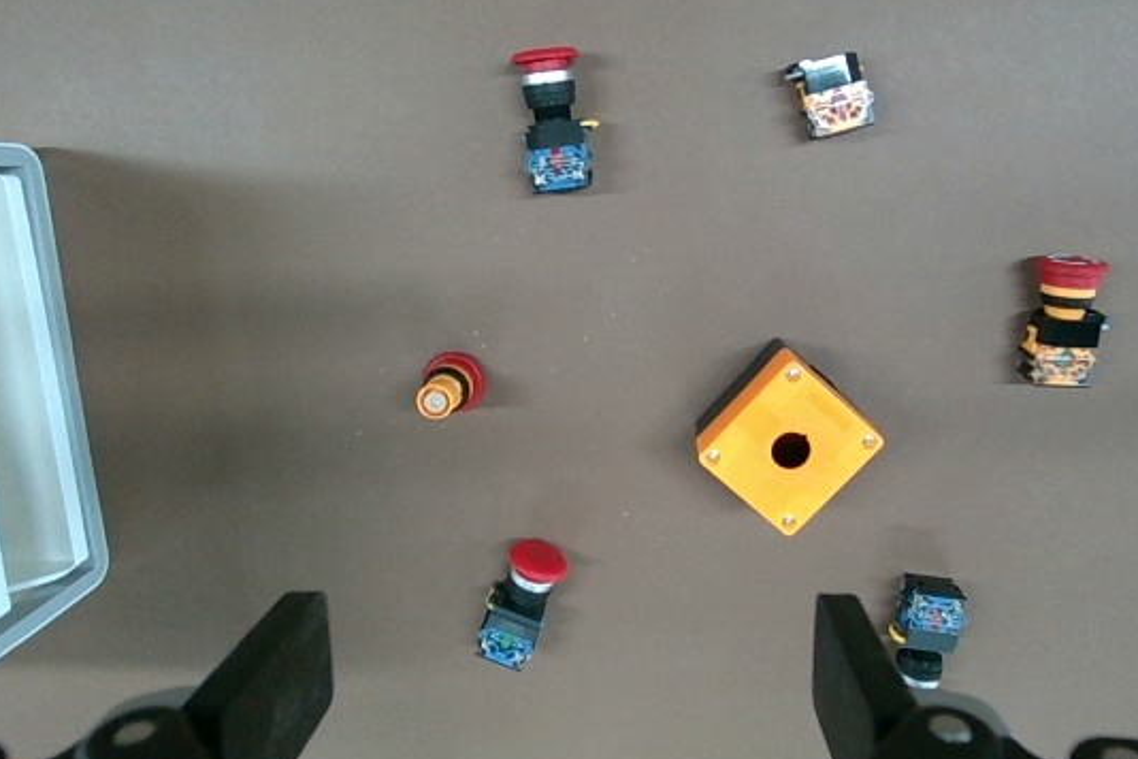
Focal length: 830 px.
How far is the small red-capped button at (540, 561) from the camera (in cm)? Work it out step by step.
Real size ≈ 3.5 cm
Endpoints: (512, 561), (565, 561)
Size in the image = 565 - 512 = 53 px
Distance = focal length × real size / size in the image = 830 × 3.5 / 53 = 54.8 cm
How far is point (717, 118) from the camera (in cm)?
47.9
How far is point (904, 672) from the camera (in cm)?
52.8
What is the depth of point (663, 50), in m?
0.471
